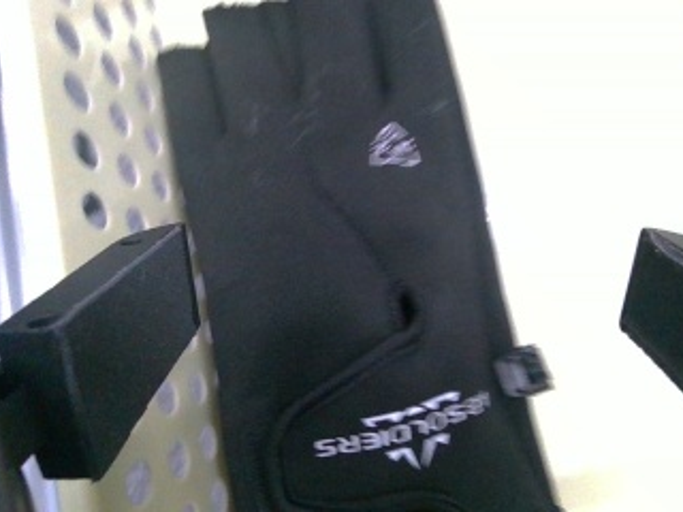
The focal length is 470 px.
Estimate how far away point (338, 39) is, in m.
0.145
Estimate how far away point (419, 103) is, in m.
0.144
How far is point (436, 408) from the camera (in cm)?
13.0
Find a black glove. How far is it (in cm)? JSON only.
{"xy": [374, 423], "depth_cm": 12.8}
